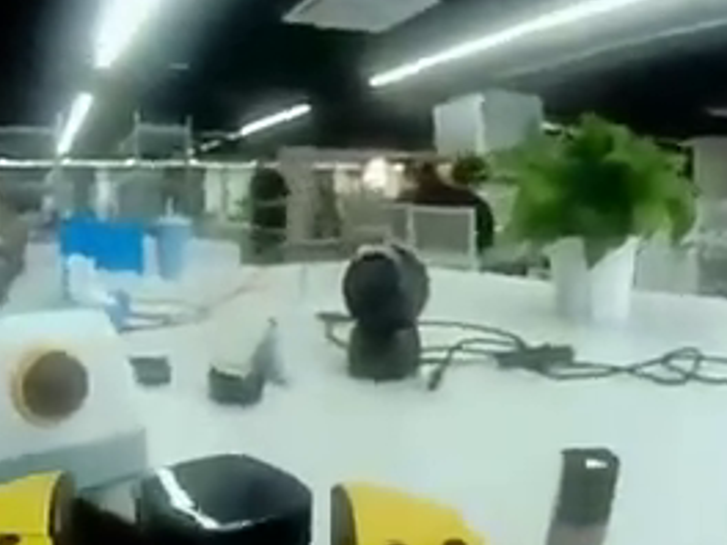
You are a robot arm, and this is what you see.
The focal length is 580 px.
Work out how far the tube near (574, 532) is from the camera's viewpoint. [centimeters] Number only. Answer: 20.8
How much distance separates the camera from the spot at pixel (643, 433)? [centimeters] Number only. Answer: 43.0
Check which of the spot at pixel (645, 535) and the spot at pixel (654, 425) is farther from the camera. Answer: spot at pixel (654, 425)
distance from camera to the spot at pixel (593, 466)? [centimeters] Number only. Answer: 21.0
